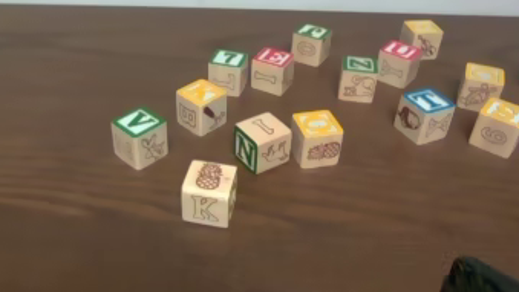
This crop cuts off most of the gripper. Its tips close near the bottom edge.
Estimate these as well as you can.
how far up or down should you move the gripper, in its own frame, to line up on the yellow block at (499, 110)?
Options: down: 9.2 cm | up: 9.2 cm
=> down: 9.2 cm
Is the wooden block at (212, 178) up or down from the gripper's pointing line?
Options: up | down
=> down
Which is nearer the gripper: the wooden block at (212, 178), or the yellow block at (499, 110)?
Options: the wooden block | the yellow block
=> the wooden block
